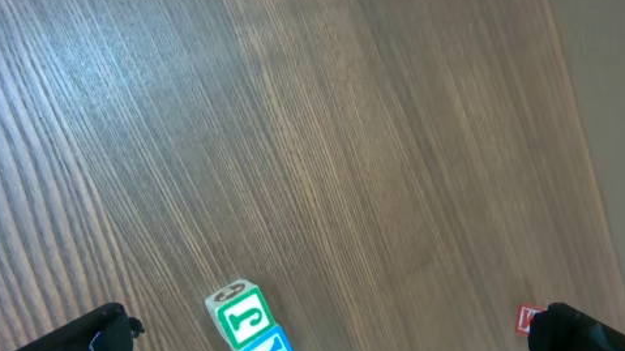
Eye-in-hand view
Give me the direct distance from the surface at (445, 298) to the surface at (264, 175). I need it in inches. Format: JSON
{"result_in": 8.0}
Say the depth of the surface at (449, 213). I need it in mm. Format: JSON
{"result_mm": 382}
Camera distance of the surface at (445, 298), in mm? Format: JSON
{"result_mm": 374}
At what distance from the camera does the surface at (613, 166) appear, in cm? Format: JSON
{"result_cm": 47.2}
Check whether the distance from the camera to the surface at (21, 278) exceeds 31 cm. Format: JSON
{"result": false}
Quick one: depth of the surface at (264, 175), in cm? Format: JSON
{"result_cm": 30.4}
